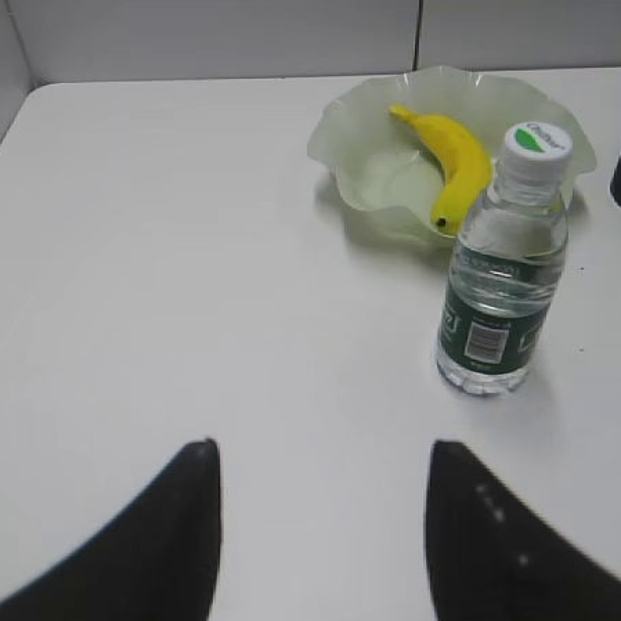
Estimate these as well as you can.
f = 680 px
breadth of the bottle ... 2 in.
distance from camera to the bottle ... 14 in.
